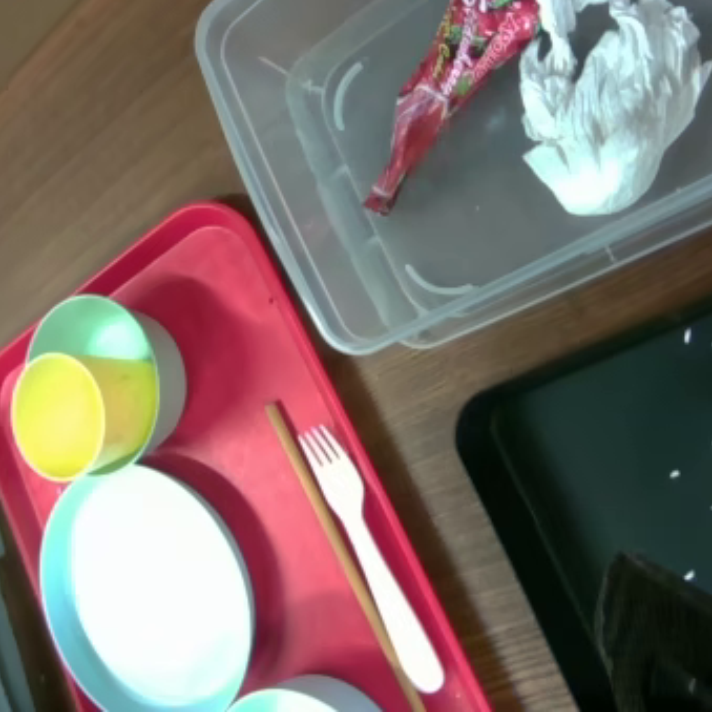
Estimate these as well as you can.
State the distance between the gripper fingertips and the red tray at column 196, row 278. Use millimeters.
Looks like 370 mm.
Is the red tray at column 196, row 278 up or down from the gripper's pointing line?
In the end effector's frame, the vertical direction toward the red tray at column 196, row 278 is down.
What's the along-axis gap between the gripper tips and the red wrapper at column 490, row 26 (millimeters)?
304 mm ahead.
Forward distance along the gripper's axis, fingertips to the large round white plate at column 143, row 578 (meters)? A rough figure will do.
Around 0.29 m forward.
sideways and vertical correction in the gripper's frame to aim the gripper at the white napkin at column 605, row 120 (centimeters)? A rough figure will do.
The alignment correction needed for the white napkin at column 605, row 120 in the gripper's frame is 15 cm to the right and 3 cm up.
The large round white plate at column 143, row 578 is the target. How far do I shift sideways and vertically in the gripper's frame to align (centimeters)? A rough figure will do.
It's 9 cm to the left and 29 cm down.
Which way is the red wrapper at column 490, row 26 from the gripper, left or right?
From what I can see, right.
